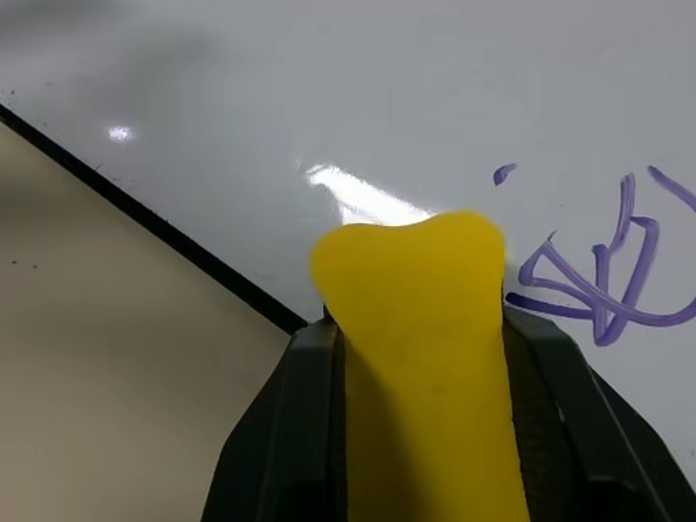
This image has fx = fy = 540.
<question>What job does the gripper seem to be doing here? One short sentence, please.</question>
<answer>It seems to be wiping marker scribbles off a whiteboard.</answer>
<question>how far is the smaller scribble @ (618, 263) from the spot at pixel (365, 73) in real life</question>
<answer>79 mm</answer>
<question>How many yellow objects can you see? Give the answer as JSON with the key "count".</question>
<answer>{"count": 1}</answer>
<question>Range to the eraser @ (428, 408)?</question>
<answer>85 mm</answer>
<question>What is the depth value of the spot at pixel (476, 404)?</question>
<answer>85 mm</answer>
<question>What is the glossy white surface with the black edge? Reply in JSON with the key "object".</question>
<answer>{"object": "whiteboard"}</answer>
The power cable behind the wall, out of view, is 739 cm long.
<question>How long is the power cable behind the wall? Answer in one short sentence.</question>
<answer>The power cable is 739 cm long.</answer>
